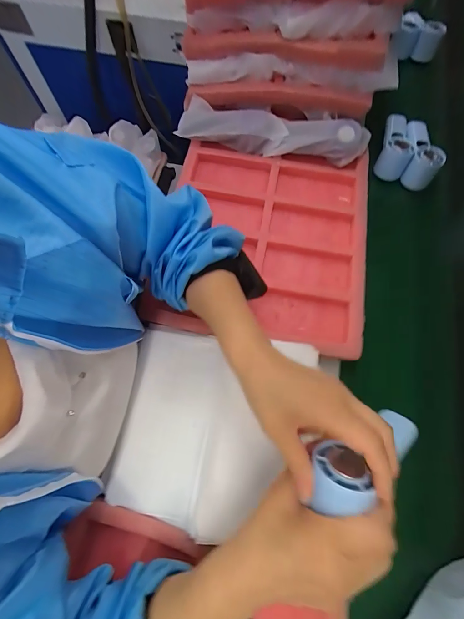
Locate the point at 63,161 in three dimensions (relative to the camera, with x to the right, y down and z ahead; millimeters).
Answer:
(-136, -119, 241)

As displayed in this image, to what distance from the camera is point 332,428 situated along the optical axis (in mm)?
222

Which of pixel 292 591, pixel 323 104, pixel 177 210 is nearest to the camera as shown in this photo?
pixel 292 591

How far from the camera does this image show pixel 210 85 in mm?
542

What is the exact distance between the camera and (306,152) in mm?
549

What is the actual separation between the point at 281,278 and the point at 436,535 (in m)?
0.42

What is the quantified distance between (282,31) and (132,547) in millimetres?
760

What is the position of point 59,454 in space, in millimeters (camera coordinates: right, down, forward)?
(-159, 134, 276)

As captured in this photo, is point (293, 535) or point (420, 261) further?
point (420, 261)

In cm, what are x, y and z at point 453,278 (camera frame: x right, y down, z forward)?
(56.3, -7.8, 75.9)

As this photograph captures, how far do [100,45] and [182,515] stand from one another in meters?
1.06

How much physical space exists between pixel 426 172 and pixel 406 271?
0.28 metres

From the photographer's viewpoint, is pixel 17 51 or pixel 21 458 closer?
pixel 21 458

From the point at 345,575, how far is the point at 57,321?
0.29 metres

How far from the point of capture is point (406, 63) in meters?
0.72

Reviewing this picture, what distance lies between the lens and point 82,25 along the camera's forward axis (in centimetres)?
74.7

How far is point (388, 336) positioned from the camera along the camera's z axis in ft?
1.97

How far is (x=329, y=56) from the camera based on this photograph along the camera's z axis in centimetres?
48.8

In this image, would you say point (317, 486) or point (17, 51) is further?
point (17, 51)

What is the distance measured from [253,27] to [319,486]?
631mm

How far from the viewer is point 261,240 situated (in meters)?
0.50

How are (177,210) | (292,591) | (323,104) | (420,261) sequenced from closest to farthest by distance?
(292,591) < (177,210) < (323,104) < (420,261)

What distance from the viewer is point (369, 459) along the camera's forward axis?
8.52 inches
